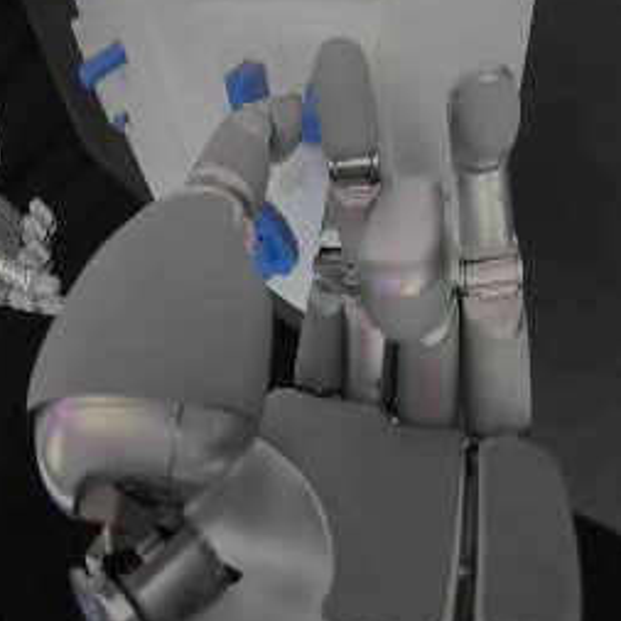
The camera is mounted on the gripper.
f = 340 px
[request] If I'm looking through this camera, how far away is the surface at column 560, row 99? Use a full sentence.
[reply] From the viewpoint of this photo, the surface at column 560, row 99 is 90 mm away.
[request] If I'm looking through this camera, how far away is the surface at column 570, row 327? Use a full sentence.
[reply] From the viewpoint of this photo, the surface at column 570, row 327 is 151 mm away.
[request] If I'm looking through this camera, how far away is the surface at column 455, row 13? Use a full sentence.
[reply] From the viewpoint of this photo, the surface at column 455, row 13 is 89 mm away.
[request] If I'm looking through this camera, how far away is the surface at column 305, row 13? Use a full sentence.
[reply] From the viewpoint of this photo, the surface at column 305, row 13 is 117 mm away.
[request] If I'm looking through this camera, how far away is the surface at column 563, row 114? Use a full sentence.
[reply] From the viewpoint of this photo, the surface at column 563, row 114 is 92 mm away.
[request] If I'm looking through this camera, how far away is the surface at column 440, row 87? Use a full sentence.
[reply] From the viewpoint of this photo, the surface at column 440, row 87 is 112 mm away.
